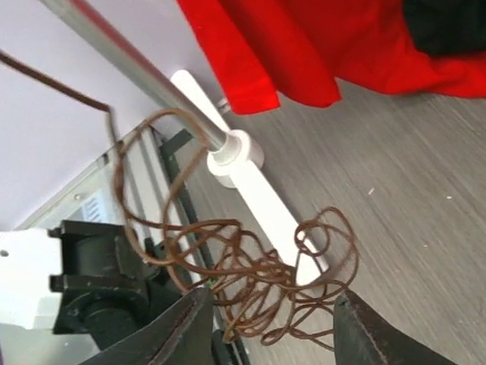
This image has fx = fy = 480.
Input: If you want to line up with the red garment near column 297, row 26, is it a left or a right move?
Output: right
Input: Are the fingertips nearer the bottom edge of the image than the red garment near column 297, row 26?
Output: yes
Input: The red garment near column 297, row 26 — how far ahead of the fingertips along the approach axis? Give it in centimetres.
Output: about 22.9cm
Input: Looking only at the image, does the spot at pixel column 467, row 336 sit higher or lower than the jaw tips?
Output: lower
